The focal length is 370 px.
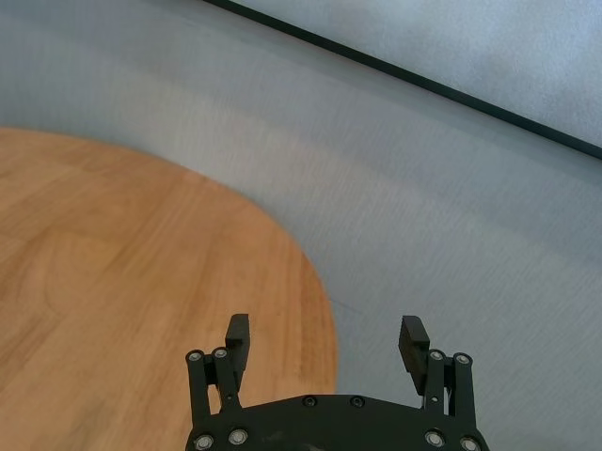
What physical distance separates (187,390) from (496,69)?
17.96 inches

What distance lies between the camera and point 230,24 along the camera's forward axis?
0.49 m

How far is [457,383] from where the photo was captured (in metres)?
0.13

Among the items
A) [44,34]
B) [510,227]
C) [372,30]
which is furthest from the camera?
[44,34]

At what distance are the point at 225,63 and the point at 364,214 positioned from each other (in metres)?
0.29

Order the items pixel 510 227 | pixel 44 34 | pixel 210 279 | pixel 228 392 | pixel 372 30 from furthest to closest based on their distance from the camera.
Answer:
1. pixel 44 34
2. pixel 510 227
3. pixel 372 30
4. pixel 210 279
5. pixel 228 392

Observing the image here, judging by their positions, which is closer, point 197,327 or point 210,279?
point 197,327

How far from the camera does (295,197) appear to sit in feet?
1.87

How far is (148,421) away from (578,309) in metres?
0.57

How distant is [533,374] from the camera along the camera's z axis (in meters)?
0.58

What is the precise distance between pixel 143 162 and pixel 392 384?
1.863 ft

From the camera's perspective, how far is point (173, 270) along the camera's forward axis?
1.253 ft

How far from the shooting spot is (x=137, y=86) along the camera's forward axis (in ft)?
1.86

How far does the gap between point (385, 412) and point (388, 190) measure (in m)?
0.45

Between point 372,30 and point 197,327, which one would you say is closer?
point 197,327

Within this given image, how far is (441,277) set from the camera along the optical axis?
0.56 meters

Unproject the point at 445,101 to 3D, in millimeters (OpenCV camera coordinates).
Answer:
(180, -157, 460)

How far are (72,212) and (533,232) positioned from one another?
574 millimetres

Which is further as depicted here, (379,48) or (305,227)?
(305,227)

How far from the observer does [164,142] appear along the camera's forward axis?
591mm

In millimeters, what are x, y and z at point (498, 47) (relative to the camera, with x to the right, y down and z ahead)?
(221, -202, 412)

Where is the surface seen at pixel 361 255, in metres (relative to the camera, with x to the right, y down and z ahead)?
(0.095, 0.043, 0.580)

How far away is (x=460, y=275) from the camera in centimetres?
55.1
